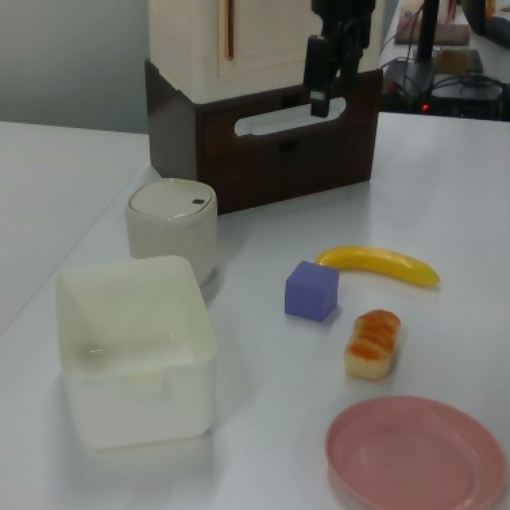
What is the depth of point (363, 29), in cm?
103.9
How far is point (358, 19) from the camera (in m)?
0.951
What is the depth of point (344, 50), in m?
0.980
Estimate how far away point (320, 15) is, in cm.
96.1
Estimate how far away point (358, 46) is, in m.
1.019
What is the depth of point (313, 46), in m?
0.952
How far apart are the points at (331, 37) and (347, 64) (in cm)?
10.6
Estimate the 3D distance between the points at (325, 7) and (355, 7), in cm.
3.3
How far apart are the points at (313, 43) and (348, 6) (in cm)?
5.6
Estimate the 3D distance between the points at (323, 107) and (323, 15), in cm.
10.7
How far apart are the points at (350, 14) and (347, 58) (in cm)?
11.6
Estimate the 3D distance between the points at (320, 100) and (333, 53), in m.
0.056
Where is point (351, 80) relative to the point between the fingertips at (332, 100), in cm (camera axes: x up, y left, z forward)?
3.1, -2.9, 1.7
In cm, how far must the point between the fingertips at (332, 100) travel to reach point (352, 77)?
4.7
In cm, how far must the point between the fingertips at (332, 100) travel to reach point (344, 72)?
4.8
